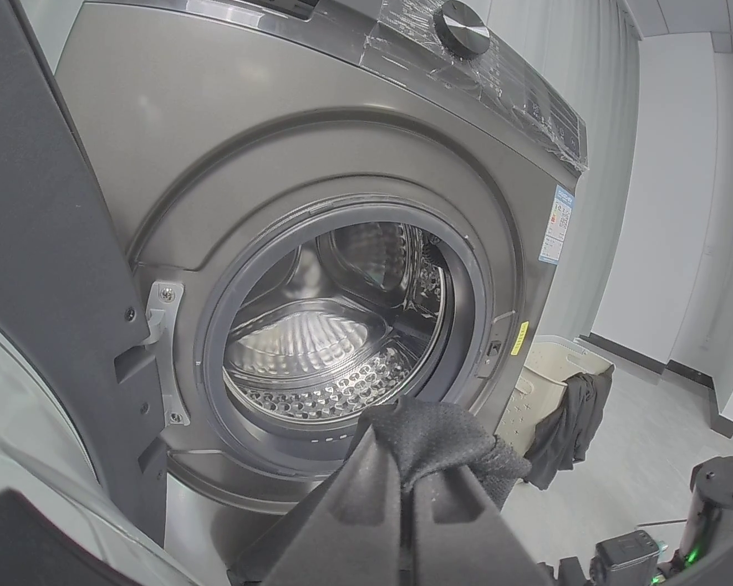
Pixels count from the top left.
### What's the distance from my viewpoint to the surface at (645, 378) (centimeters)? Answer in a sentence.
The surface at (645, 378) has a depth from the camera of 146.5 centimeters.

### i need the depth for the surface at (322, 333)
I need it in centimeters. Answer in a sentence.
The surface at (322, 333) lies at roughly 59.9 centimeters from the camera.

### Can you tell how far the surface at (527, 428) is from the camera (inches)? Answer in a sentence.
The surface at (527, 428) appears at a camera distance of 23.8 inches.

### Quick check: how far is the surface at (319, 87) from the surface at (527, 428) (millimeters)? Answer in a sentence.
In the real scene, the surface at (319, 87) and the surface at (527, 428) are separated by 772 millimeters, point to point.

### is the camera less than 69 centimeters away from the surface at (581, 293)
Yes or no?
No

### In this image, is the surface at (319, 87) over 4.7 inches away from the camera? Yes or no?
Yes

